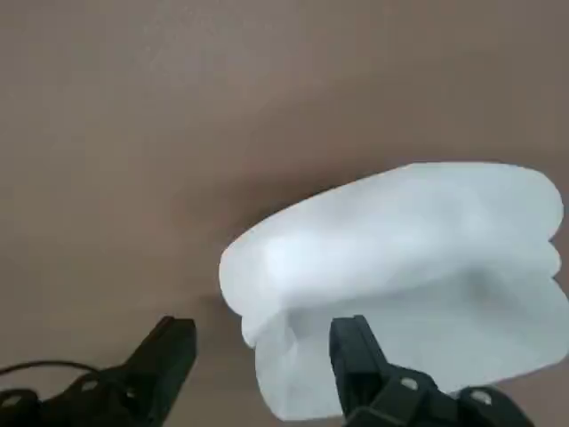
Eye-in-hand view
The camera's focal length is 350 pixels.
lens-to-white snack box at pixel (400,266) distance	184 millimetres
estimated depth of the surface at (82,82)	165 millimetres
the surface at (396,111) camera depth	166 millimetres
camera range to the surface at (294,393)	163 millimetres
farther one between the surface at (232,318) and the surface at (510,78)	the surface at (232,318)
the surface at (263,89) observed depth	164 millimetres
